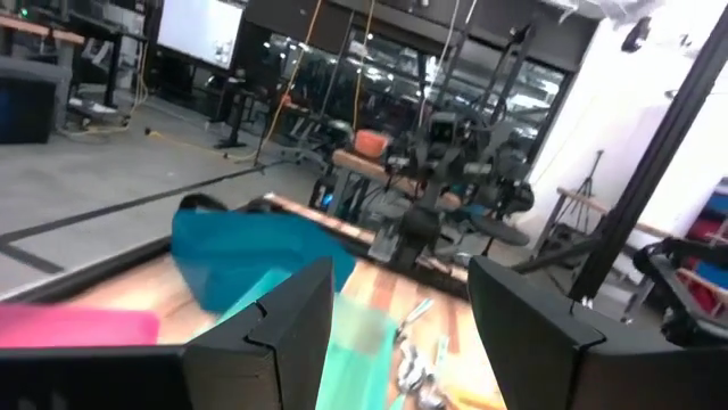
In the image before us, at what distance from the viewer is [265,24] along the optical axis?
4.676m

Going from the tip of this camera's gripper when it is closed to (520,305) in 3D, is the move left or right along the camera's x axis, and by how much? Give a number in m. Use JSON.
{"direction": "right", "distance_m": 0.022}

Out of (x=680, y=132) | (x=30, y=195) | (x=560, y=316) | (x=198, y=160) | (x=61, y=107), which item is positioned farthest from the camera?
(x=198, y=160)

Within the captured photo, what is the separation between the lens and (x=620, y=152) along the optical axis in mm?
4441

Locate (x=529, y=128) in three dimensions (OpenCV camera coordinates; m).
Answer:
(2.106, -1.049, 4.780)

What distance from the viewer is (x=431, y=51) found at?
4.555 meters

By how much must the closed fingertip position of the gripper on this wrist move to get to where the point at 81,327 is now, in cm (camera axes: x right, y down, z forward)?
(-26.3, 8.6, 21.2)

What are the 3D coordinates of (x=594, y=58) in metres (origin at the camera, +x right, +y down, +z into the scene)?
(2.736, -1.811, 4.408)

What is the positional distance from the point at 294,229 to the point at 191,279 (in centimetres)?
24.6

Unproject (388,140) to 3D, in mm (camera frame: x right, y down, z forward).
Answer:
(136, -448, 2435)

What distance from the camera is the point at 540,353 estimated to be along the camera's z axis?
70 millimetres

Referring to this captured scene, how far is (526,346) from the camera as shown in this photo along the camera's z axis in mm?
75

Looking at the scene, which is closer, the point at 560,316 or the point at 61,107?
the point at 560,316

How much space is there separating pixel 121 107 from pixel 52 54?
1046 mm

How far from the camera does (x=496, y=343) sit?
8.8 centimetres

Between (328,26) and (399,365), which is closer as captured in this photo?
(399,365)

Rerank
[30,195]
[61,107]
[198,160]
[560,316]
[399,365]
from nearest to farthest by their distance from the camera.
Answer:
[560,316] → [399,365] → [30,195] → [61,107] → [198,160]

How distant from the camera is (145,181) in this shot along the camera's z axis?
2.835 meters

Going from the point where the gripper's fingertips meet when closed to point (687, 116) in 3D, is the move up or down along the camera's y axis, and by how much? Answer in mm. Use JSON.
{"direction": "up", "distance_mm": 185}

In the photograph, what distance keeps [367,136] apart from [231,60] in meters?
3.264

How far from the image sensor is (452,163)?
0.587 meters

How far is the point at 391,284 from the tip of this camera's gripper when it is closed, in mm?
656

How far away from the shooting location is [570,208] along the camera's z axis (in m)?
4.501

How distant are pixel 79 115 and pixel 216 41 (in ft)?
6.461

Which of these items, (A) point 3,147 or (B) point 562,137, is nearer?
(A) point 3,147

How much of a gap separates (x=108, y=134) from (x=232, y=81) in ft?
4.527

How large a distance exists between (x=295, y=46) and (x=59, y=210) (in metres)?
3.424
